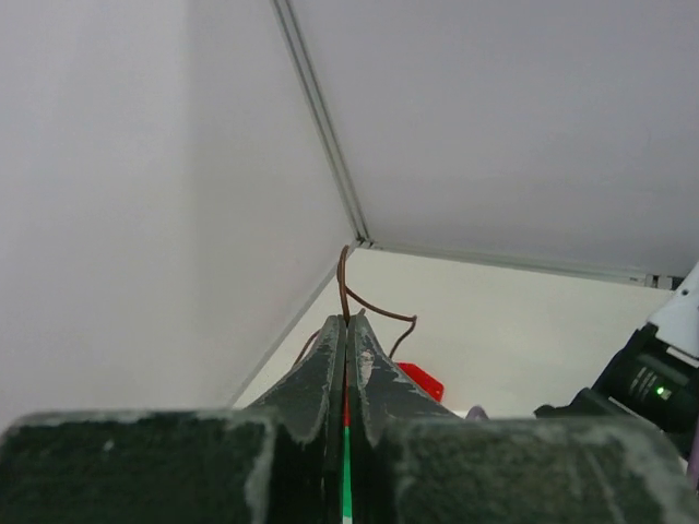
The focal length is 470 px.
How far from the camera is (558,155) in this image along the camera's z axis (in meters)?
0.829

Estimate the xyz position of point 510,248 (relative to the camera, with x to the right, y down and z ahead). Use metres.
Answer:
(0.348, -0.029, 1.017)

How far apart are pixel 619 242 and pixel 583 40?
0.381 meters

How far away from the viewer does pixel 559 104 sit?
773 millimetres

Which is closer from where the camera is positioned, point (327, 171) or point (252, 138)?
point (252, 138)

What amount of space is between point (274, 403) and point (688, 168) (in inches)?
34.48

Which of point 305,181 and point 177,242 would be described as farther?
point 305,181

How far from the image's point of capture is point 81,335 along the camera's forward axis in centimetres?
67.0

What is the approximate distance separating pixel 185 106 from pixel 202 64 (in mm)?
80

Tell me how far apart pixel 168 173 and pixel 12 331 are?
12.28 inches

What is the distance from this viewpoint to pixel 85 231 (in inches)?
25.94

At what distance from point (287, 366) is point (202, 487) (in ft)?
3.023

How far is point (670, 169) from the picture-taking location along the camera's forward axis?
2.472ft

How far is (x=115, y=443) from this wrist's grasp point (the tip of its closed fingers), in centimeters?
11.8

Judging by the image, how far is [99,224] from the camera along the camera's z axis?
26.57 inches

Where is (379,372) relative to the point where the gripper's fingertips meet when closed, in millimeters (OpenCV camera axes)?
(7, 3, -54)

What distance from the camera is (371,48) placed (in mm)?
875

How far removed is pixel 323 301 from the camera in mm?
1041

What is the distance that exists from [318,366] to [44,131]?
2.170ft

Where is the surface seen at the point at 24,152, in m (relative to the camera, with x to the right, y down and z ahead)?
(-0.406, -0.137, 0.587)

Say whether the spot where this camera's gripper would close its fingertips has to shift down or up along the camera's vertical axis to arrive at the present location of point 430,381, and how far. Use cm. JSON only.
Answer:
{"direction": "down", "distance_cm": 16.8}

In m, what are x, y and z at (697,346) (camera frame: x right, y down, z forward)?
(0.268, 0.065, 0.357)

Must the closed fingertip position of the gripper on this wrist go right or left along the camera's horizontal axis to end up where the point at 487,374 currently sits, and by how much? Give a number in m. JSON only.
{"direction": "right", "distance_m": 0.228}

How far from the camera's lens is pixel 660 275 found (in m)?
0.862

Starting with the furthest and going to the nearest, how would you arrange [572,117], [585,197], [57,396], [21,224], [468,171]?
[468,171]
[585,197]
[572,117]
[57,396]
[21,224]

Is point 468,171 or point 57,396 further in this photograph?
point 468,171

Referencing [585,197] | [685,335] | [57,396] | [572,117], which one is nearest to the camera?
[685,335]
